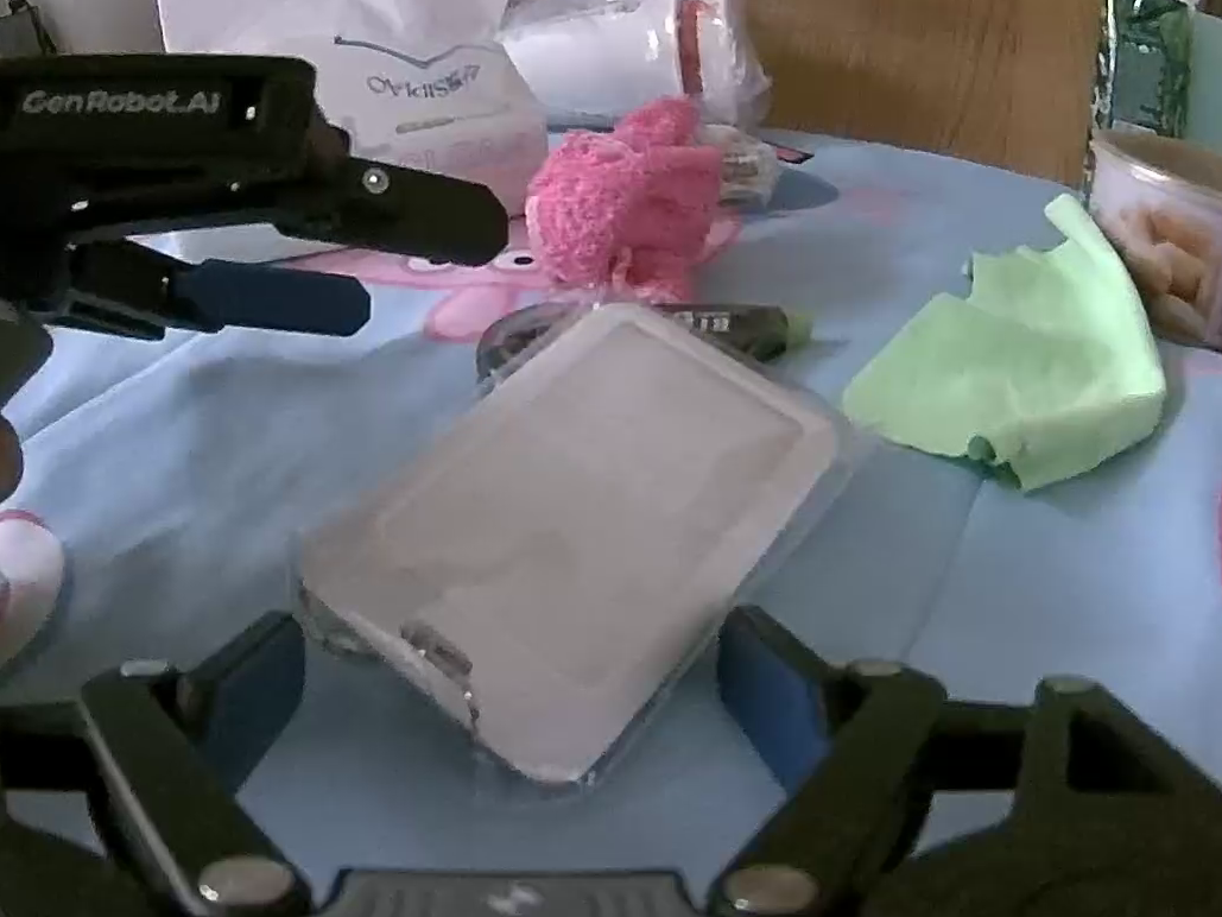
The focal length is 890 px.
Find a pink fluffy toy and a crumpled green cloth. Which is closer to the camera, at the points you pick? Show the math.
Pink fluffy toy: pixel (632, 208), depth ≈ 25.7 cm
Crumpled green cloth: pixel (1030, 368), depth ≈ 21.1 cm
Depths: 21.1 < 25.7
Closer to the camera: crumpled green cloth
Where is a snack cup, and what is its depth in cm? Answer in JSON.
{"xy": [1184, 226], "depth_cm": 21.9}
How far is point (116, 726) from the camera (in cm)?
7.6
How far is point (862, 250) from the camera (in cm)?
30.7
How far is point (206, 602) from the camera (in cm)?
18.6
